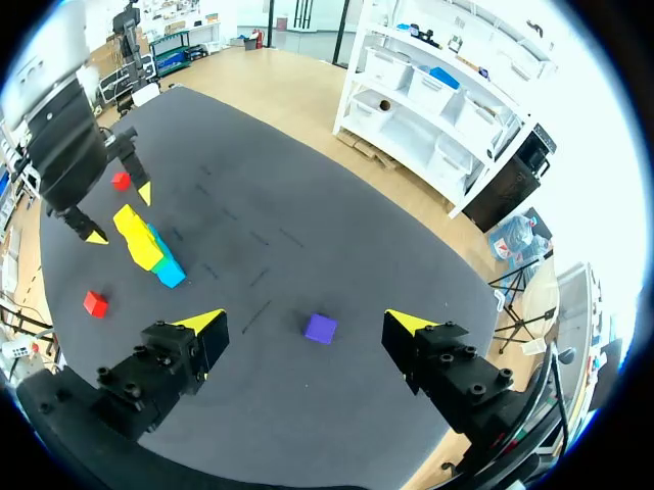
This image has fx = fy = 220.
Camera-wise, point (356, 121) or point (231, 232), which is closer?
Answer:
point (231, 232)
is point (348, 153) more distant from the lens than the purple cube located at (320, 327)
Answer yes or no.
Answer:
yes
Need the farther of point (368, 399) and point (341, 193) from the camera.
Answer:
point (341, 193)
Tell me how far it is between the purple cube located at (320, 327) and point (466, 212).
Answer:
about 1660 millimeters
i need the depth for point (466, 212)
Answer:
about 1367 millimeters
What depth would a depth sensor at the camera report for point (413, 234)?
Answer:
about 352 millimeters
